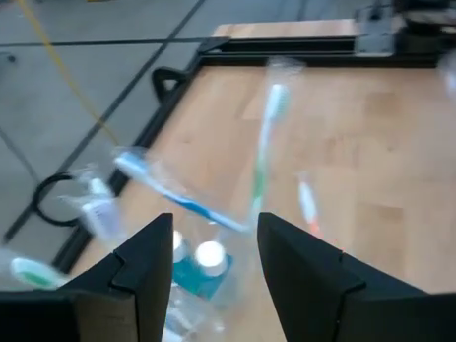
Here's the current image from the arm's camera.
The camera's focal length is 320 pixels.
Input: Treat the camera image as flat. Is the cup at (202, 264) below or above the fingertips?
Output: In the camera image, the cup at (202, 264) is below the fingertips.
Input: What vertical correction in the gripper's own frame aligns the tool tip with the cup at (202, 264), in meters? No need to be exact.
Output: Shift 0.10 m down.
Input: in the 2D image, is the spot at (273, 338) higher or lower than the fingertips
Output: In the 2D image, the spot at (273, 338) appears lower than the fingertips.
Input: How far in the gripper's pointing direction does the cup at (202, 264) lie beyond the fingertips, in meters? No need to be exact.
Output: I'd say 0.12 m.
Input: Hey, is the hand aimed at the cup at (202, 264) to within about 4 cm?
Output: No.
